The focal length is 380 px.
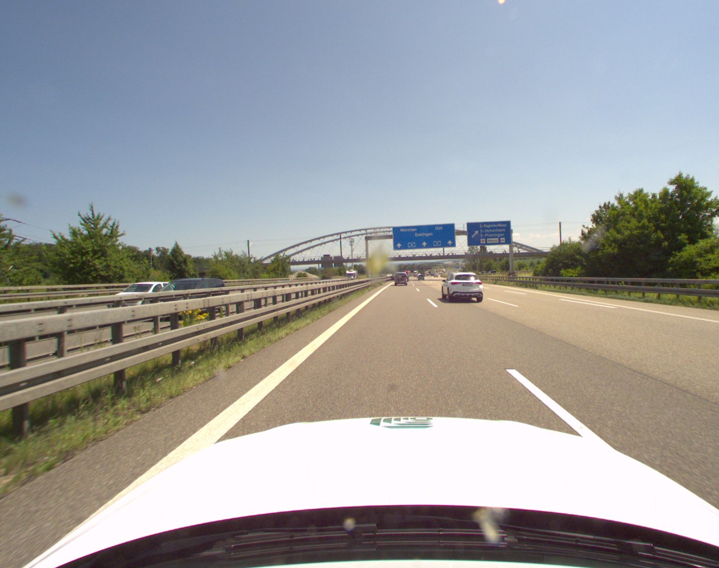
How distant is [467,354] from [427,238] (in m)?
50.0

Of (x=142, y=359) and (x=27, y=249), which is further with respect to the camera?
(x=27, y=249)

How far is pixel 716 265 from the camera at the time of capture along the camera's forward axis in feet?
62.7

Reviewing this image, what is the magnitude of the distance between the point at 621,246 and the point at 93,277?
42.2 metres

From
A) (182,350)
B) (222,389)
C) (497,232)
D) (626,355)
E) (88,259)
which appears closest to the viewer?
(222,389)

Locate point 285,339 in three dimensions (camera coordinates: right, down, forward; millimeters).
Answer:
(-1753, 1344, 9761)

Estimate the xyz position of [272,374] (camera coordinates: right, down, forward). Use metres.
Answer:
(-1.32, 1.39, 6.23)

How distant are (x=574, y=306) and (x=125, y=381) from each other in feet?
56.1

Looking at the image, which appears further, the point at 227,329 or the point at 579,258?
the point at 579,258

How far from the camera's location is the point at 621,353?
6.97 m

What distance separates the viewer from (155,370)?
675 centimetres

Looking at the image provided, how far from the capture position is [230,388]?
18.7ft

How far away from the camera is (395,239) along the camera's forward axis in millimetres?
56534

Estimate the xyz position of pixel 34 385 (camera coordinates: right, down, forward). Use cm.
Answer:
(-304, 94, 401)

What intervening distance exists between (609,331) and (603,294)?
16.5 m

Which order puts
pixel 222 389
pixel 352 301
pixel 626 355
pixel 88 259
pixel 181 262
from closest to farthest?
1. pixel 222 389
2. pixel 626 355
3. pixel 352 301
4. pixel 88 259
5. pixel 181 262

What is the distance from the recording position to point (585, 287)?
2624 centimetres

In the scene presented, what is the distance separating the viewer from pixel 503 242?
179 feet

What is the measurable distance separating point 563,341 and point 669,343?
7.13ft

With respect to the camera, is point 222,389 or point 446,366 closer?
point 222,389

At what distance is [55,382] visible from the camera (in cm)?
411

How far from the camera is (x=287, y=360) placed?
24.0ft

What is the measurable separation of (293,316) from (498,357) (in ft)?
29.0
